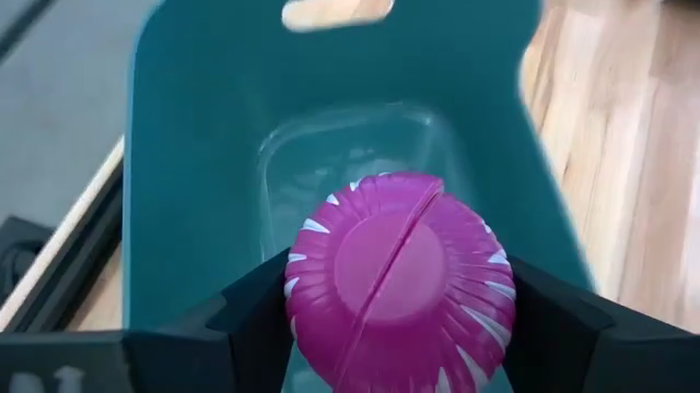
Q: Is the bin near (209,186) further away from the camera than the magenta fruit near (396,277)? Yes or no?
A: yes
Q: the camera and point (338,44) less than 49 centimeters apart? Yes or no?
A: yes
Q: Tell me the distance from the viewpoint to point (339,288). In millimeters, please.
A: 72 millimeters
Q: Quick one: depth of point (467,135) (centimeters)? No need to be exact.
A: 24 centimeters
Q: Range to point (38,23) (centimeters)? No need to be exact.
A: 137 centimeters
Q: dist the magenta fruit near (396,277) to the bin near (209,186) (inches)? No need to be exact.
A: 6 inches
